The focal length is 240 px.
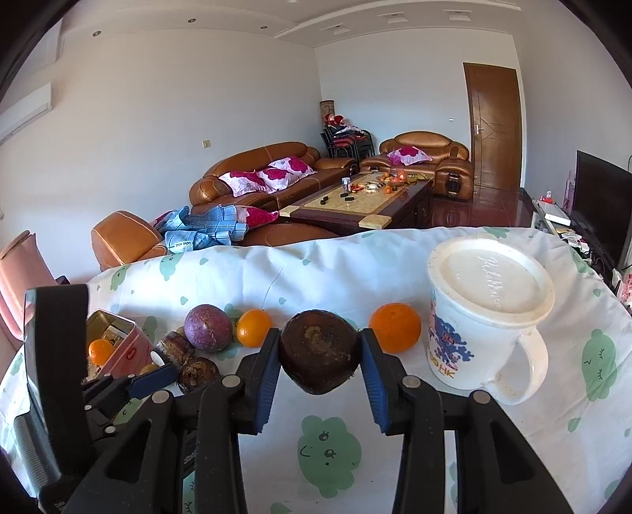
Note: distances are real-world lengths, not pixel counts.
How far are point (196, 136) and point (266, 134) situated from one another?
3.565ft

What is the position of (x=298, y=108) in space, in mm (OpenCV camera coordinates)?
(-334, -2686, 3336)

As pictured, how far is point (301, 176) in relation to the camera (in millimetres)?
2751

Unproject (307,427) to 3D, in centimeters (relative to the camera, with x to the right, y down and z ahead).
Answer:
(-0.9, 12.0, 16.0)

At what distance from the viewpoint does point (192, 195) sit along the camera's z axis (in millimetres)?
2322

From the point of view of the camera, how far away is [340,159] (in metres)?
3.304

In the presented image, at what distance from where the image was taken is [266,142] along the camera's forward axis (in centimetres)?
305.3

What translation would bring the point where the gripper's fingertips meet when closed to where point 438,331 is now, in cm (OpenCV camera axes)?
(8.4, 0.5, 2.5)

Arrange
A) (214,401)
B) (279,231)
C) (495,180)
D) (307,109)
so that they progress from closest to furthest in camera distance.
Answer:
(214,401)
(279,231)
(495,180)
(307,109)

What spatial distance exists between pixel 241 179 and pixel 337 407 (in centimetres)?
244.1

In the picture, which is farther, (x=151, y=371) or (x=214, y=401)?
(x=151, y=371)

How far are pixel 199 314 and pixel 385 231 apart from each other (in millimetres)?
223

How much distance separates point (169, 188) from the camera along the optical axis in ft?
7.089

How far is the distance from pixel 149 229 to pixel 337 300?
4.228ft

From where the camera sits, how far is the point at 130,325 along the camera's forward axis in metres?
0.239

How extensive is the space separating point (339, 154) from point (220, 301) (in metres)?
3.889

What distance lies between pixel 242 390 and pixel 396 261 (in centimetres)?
20.9

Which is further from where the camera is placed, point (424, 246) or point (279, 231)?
point (279, 231)

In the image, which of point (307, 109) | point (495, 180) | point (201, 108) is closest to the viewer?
point (201, 108)

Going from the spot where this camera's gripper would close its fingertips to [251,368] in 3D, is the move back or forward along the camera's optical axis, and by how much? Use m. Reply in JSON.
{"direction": "back", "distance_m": 0.043}

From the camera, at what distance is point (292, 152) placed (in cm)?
311.0

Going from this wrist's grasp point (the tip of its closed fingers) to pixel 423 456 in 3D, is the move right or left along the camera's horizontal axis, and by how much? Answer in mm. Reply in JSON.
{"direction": "right", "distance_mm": 25}

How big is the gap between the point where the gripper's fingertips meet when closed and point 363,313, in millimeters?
120

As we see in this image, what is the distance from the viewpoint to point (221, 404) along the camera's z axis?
6.3 cm

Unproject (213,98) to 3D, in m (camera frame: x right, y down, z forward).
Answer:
(-1.291, -2.137, 2.217)

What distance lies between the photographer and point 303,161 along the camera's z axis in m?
2.967
